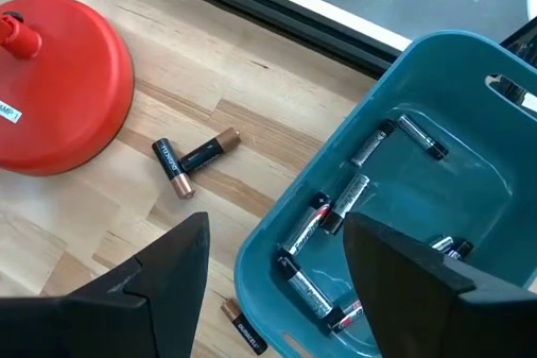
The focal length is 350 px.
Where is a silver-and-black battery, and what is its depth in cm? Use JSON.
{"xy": [321, 202], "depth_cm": 25.9}
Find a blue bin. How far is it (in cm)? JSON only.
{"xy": [492, 197], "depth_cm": 25.8}
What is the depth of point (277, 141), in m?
0.277
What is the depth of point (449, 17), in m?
0.288
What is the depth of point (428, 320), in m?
0.064
